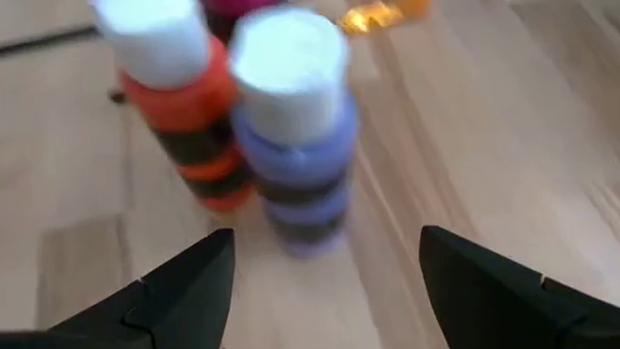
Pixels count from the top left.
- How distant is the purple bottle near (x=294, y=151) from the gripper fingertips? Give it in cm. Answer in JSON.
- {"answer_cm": 2.6}
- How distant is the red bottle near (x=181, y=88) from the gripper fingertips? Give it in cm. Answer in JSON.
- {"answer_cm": 6.2}
